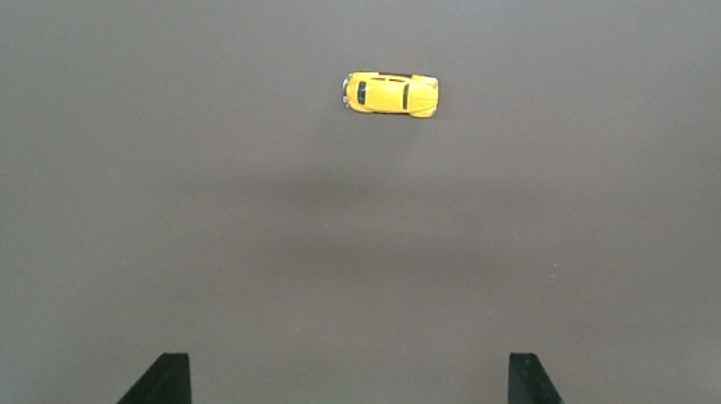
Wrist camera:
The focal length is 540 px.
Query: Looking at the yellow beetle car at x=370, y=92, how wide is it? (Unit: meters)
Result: approx. 0.044m
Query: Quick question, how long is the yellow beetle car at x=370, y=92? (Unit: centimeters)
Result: approx. 10.7cm
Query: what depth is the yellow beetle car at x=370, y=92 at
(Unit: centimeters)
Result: approx. 60.7cm
